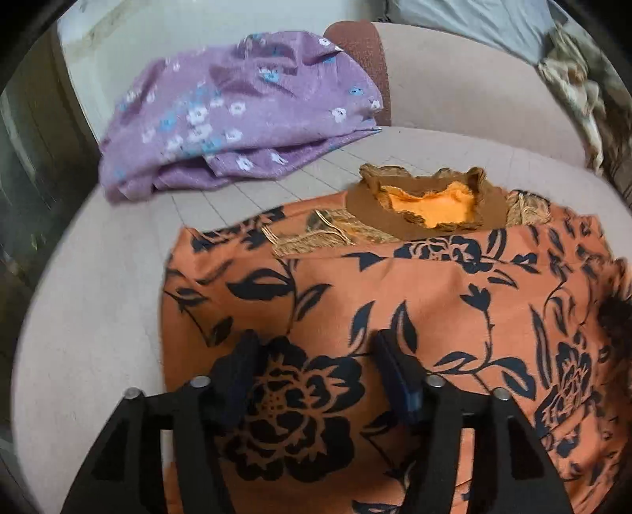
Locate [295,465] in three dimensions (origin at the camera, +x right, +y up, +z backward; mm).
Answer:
(-9, -84, -80)

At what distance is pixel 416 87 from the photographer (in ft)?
0.923

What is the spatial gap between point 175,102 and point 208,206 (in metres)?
0.245

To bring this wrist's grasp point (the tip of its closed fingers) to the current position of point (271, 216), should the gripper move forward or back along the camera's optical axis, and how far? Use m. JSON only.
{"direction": "forward", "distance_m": 0.049}

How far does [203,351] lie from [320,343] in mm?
58

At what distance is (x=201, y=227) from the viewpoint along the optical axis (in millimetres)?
199

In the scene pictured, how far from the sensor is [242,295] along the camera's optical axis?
129 millimetres

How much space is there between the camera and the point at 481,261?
13.2 centimetres

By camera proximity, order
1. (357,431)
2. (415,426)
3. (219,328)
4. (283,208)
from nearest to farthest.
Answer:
1. (415,426)
2. (357,431)
3. (219,328)
4. (283,208)

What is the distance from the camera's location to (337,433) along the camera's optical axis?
3.47 inches

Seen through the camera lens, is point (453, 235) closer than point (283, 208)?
Yes

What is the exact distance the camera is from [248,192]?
222 millimetres

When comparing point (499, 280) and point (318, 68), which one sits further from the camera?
point (318, 68)

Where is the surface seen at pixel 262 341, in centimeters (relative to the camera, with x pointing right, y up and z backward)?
(-2.6, -3.5, -11.6)

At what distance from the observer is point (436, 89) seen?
0.276 metres

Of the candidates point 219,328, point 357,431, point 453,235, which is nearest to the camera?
point 357,431

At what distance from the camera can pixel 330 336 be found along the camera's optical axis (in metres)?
0.113

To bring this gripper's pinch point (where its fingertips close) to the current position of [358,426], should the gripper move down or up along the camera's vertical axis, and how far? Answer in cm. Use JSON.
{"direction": "down", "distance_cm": 3.2}

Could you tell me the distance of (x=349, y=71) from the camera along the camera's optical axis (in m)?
0.274

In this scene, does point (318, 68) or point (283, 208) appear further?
point (318, 68)

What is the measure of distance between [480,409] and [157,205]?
0.328 m

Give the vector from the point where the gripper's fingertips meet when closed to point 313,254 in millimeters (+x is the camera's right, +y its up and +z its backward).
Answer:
(-1, 45, -19)

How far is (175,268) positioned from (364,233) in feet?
0.409

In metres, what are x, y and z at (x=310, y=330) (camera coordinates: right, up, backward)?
(-0.003, -0.029, -0.116)

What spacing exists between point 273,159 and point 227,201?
0.065 metres

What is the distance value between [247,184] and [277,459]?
0.234 metres

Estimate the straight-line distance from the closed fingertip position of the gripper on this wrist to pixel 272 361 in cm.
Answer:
3.0
